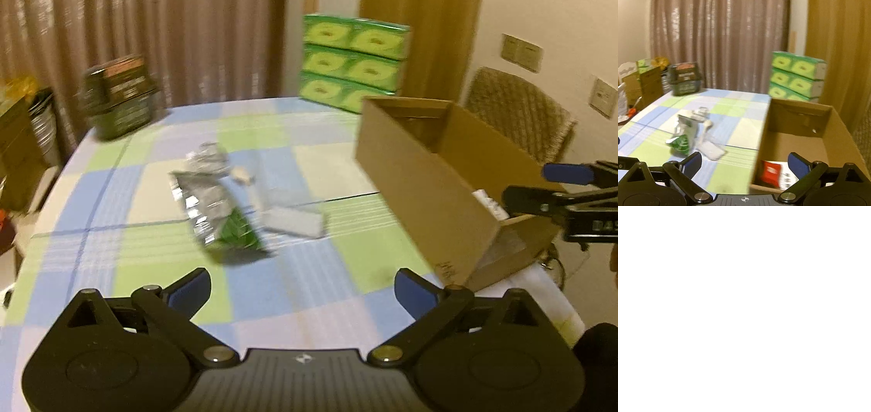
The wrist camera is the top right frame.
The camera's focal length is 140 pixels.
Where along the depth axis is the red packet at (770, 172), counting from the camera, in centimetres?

The red packet at (770, 172) sits about 25.0 cm away.

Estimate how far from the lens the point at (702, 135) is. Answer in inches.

18.5 in from the camera.

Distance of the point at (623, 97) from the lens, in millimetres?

Looks like 944 mm.

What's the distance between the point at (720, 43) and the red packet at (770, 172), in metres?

1.535 m or so.

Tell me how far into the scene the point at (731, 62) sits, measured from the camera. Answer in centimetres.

Looks like 159.8 cm.

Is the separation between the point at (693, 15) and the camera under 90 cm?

Nope.

